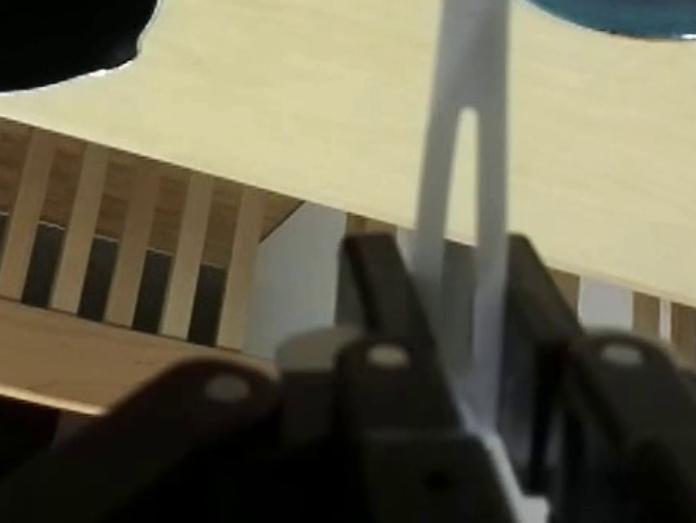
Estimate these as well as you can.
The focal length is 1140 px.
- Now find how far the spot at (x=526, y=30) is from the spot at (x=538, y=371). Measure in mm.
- Approximately 451 millimeters.
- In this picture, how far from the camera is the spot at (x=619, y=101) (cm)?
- Approximately 62.6 centimeters.
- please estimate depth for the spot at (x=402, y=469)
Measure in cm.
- Approximately 10.2 centimeters.
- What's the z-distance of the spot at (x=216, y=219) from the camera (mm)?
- Approximately 941 millimeters.
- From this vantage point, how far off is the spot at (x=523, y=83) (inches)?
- Approximately 24.1 inches.
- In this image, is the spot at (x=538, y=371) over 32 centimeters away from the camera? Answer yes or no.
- No.
